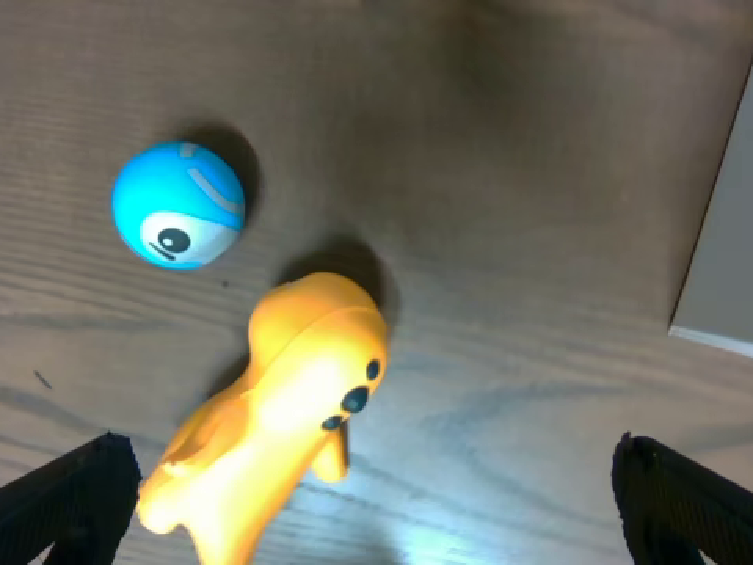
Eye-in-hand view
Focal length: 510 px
The 3D distance between the yellow duck-like toy located at (262, 433) and the blue ball toy located at (179, 193) comes to one hundred seven millimetres.
The z-distance from the camera to the yellow duck-like toy located at (262, 433) is two hundred nine millimetres.
A gripper closing on the blue ball toy located at (179, 193) needs an opening of about fifty-seven millimetres.
